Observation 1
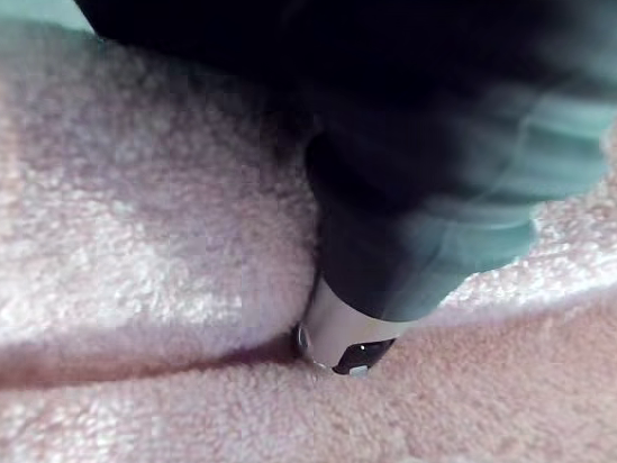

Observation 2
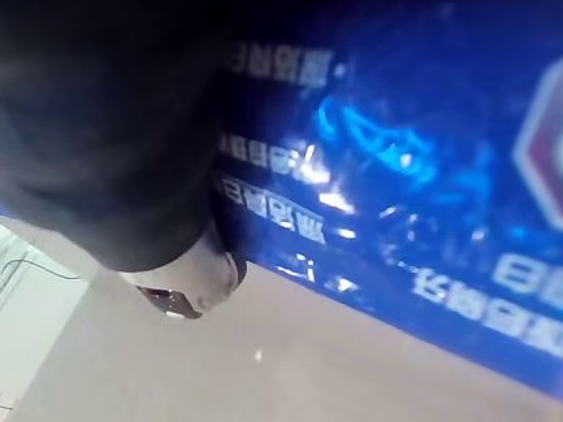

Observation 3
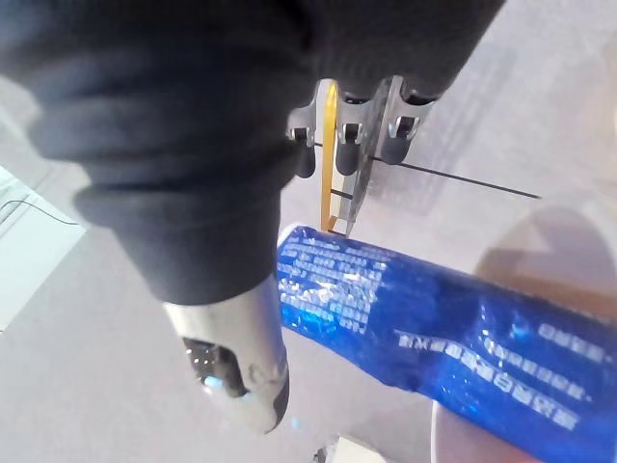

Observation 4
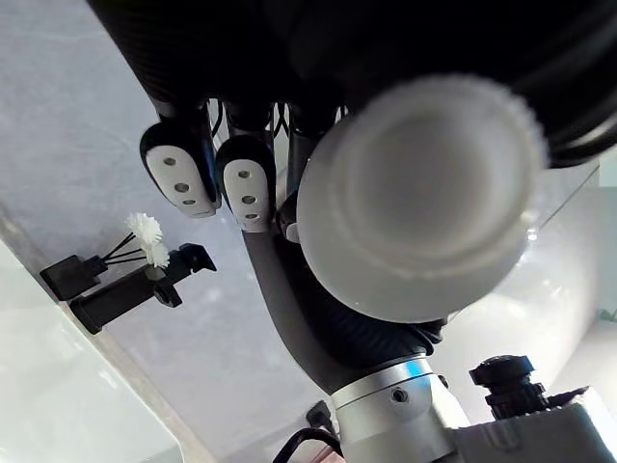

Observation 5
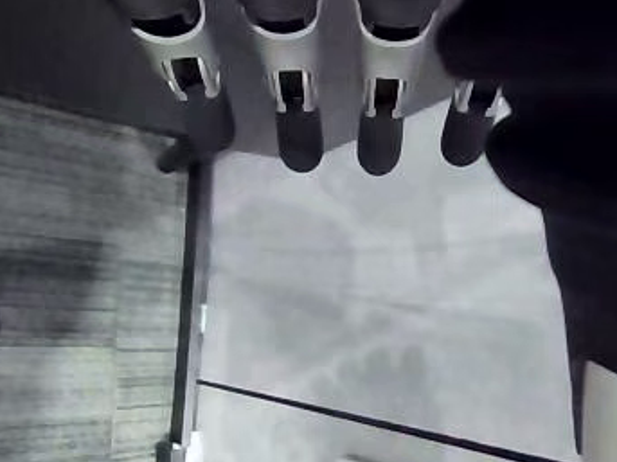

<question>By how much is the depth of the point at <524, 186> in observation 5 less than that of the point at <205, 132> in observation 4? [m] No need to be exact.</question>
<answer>0.03 m</answer>
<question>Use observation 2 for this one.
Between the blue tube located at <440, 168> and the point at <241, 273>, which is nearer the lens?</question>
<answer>The blue tube located at <440, 168></answer>
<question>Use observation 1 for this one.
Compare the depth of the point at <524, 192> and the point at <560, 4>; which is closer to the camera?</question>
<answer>The point at <560, 4></answer>
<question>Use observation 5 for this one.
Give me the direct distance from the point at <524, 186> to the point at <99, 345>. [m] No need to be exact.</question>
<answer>0.65 m</answer>
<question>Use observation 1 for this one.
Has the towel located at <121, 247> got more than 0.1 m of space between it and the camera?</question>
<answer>No</answer>
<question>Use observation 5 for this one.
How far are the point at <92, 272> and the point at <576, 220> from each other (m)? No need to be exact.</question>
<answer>0.66 m</answer>
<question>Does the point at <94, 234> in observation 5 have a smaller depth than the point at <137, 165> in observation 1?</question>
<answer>No</answer>
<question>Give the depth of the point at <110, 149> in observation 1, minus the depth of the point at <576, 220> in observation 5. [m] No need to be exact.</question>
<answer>0.02 m</answer>
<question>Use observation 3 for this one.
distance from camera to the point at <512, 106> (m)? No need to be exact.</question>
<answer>0.33 m</answer>
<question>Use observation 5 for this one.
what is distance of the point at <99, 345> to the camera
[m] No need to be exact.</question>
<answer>0.65 m</answer>
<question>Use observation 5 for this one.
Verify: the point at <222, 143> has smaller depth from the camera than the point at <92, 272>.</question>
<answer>Yes</answer>
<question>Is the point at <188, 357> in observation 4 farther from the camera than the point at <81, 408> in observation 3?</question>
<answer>No</answer>
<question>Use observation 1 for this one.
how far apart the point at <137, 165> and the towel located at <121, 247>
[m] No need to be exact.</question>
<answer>0.02 m</answer>
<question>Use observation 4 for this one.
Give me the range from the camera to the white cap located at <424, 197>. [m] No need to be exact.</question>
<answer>0.08 m</answer>
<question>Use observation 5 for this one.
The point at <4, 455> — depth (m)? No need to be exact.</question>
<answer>0.60 m</answer>
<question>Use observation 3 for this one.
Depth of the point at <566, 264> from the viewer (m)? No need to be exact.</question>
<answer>0.18 m</answer>
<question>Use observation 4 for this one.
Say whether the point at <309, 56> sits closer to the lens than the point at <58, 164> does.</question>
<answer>Yes</answer>
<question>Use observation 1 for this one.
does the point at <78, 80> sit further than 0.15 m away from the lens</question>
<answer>No</answer>
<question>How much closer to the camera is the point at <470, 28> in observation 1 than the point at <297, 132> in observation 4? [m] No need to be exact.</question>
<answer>0.06 m</answer>
